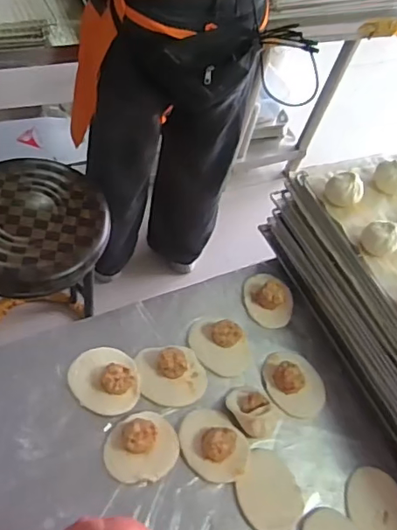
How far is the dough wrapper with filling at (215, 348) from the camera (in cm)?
74.4
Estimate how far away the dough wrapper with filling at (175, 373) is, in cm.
70.2
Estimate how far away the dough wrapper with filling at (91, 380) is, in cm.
68.4
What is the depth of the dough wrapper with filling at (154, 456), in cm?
64.2
